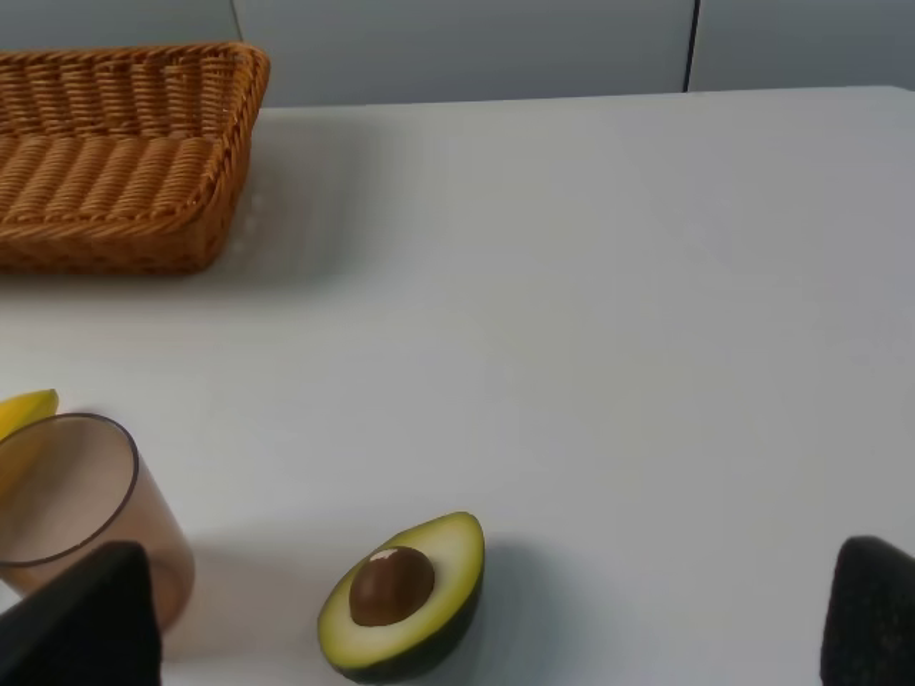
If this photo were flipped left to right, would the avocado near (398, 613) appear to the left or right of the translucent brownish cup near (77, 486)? left
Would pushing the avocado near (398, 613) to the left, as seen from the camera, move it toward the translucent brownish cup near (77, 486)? yes
